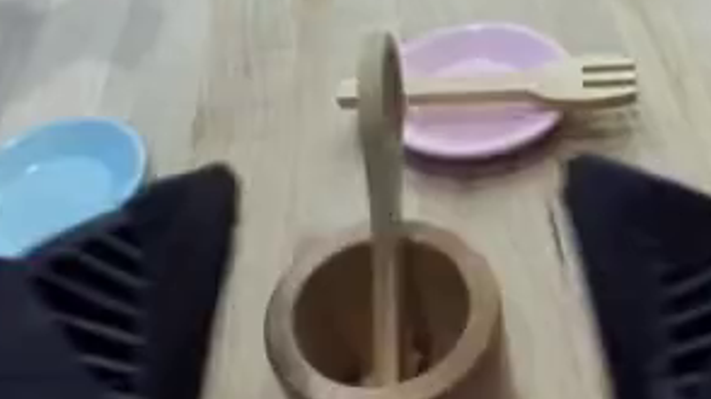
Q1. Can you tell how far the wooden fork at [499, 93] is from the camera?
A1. 32.5 cm.

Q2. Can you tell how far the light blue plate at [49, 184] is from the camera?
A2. 36.2 cm.

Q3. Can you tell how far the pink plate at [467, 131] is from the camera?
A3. 32.7 cm.

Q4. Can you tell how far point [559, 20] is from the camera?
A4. 37.3 cm.

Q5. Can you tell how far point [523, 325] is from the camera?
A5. 27.1 cm.

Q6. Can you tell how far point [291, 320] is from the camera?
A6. 22.0 cm.

